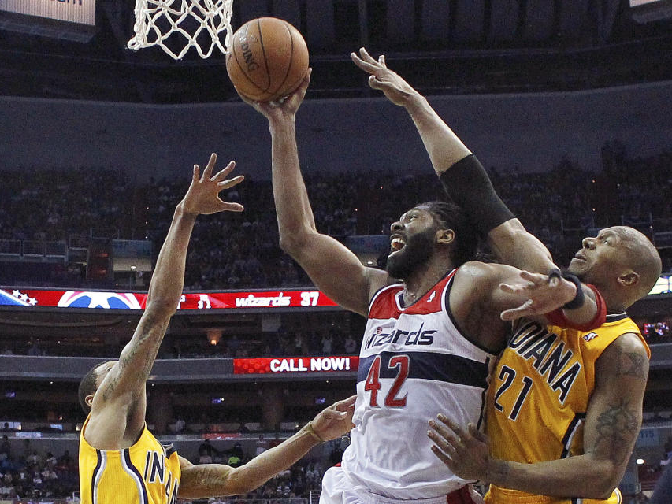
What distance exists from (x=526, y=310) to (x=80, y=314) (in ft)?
76.7

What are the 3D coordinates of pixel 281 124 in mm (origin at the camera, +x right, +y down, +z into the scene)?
(-238, -560, 3690)

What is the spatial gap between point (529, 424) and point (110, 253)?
2345 centimetres

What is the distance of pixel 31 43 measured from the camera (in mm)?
24213

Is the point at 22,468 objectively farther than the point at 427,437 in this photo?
Yes

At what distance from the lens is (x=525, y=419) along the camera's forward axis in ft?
9.77

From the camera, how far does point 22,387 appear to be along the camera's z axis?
81.2ft

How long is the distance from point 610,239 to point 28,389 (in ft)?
79.1

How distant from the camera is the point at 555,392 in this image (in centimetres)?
296

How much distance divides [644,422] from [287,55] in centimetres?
1961

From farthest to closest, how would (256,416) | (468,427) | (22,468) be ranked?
(256,416) > (22,468) > (468,427)

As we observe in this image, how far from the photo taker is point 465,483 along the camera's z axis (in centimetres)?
294

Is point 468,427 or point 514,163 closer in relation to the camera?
point 468,427

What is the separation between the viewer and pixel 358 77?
86.8 feet

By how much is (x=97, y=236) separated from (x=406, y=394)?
23.8 metres

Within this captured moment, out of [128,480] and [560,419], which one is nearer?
[560,419]

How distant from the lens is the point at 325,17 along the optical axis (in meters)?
23.0

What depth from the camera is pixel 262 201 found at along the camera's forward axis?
26.7 metres

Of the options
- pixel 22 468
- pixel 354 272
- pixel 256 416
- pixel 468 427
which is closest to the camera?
pixel 468 427

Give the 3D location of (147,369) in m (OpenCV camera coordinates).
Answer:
(-0.88, 0.55, 3.96)

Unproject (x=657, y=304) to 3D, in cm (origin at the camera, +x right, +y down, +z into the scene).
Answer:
(882, 144, 2319)

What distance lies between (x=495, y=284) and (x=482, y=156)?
81.8ft

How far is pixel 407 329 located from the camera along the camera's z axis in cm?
310
